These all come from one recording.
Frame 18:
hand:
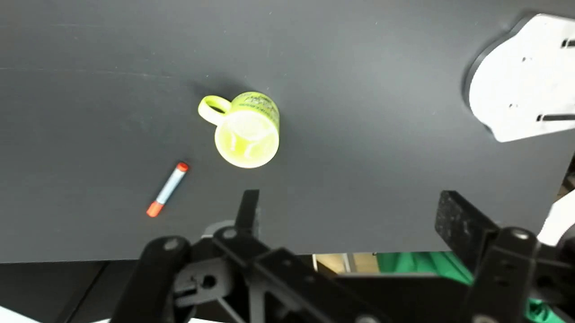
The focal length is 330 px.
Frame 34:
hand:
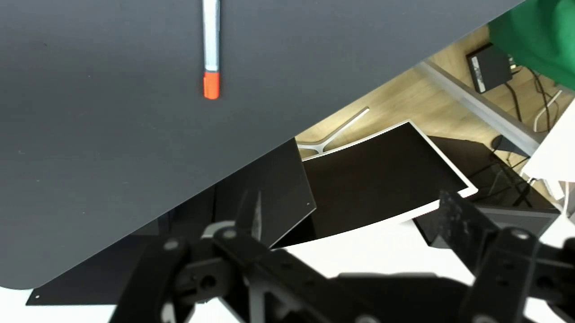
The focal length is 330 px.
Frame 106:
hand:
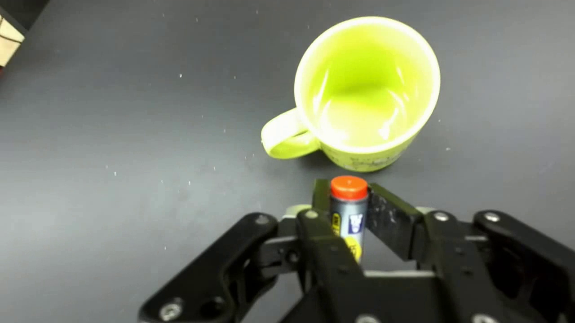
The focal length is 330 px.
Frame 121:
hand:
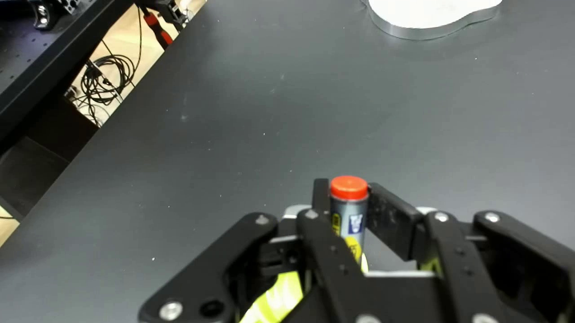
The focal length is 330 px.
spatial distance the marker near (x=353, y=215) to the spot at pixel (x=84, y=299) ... 346 millimeters
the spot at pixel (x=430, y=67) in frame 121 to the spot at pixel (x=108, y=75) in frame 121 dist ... 1325 millimeters
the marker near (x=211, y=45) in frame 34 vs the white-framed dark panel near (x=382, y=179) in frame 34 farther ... The white-framed dark panel
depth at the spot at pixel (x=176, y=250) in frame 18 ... 104 millimeters
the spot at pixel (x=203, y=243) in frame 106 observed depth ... 302 millimeters
